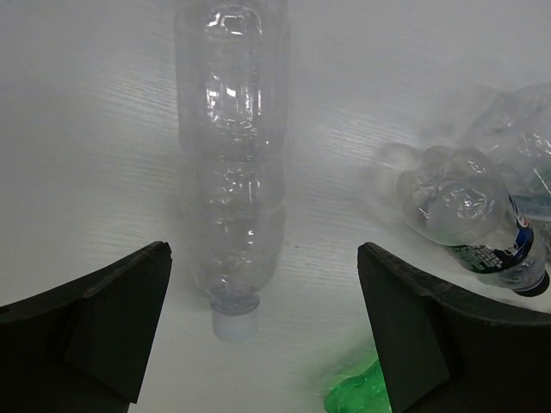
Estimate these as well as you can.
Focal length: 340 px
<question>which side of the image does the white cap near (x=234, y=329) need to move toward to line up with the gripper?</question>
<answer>right</answer>
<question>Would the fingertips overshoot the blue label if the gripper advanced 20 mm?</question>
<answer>nope</answer>
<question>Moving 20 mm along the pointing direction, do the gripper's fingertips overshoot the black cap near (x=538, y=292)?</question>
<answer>nope</answer>
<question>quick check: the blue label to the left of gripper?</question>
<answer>nope</answer>
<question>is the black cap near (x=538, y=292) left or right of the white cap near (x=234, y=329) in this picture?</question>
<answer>right</answer>
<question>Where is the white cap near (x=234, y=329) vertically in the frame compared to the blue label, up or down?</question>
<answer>down</answer>
